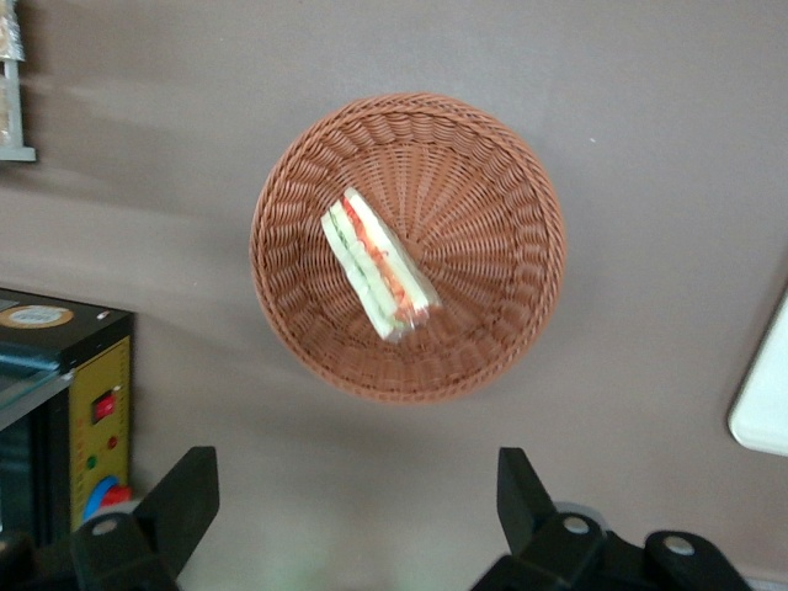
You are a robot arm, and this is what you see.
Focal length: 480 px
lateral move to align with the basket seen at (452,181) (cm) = 6.7 right
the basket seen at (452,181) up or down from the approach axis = up
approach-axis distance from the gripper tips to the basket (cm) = 32.3
